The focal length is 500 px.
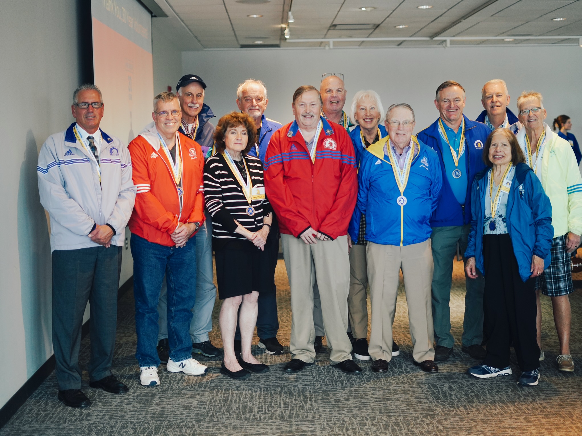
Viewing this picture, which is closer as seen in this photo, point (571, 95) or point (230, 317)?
point (230, 317)

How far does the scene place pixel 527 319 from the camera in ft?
9.88

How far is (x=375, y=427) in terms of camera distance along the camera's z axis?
2584 millimetres

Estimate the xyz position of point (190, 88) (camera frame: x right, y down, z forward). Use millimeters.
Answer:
(-710, -917, 3575)

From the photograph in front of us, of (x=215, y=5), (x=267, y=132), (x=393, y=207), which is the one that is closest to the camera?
(x=393, y=207)

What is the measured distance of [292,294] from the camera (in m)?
3.32

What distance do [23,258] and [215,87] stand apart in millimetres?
7856

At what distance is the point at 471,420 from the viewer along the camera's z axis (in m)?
2.64

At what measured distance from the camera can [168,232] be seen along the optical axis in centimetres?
309

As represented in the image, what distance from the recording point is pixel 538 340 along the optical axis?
3.37 metres

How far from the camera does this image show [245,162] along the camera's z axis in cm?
322

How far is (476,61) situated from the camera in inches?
400

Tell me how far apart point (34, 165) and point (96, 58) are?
1.40 metres

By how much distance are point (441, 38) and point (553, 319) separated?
6197 mm

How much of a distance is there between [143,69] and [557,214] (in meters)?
4.54

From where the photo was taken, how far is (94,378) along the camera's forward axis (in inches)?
120

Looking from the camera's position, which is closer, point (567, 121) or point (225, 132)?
point (225, 132)

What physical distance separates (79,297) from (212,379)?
962 mm

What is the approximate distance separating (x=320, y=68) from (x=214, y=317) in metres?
7.09

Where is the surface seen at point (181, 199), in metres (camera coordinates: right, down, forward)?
(-0.68, -0.11, 3.15)

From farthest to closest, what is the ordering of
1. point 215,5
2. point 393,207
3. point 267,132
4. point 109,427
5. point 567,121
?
point 567,121, point 215,5, point 267,132, point 393,207, point 109,427

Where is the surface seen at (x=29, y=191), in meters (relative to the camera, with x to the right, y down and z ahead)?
(-1.55, -0.15, 3.01)

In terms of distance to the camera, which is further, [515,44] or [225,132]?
[515,44]
